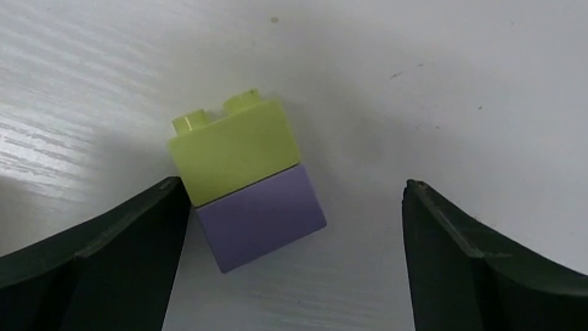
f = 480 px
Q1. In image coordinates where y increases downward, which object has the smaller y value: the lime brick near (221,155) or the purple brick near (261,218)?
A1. the lime brick

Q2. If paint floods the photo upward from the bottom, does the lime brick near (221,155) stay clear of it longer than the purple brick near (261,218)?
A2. yes

